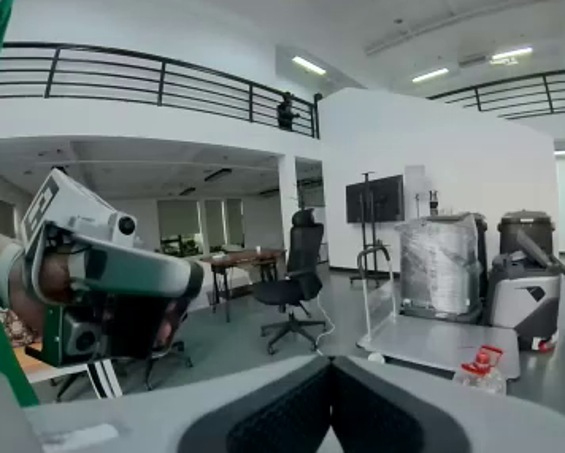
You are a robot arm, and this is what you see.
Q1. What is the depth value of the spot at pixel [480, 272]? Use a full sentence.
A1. The picture puts the spot at pixel [480, 272] at a depth of 1.70 metres.

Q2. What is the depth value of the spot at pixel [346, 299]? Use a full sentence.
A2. The picture puts the spot at pixel [346, 299] at a depth of 3.07 metres.

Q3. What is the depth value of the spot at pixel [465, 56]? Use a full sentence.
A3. The picture puts the spot at pixel [465, 56] at a depth of 5.00 metres.

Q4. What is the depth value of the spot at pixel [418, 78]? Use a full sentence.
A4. The picture puts the spot at pixel [418, 78] at a depth of 6.32 metres.

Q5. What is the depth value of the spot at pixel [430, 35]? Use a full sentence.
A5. The picture puts the spot at pixel [430, 35] at a depth of 4.70 metres.

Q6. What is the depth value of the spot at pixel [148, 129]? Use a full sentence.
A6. The picture puts the spot at pixel [148, 129] at a depth of 3.02 metres.

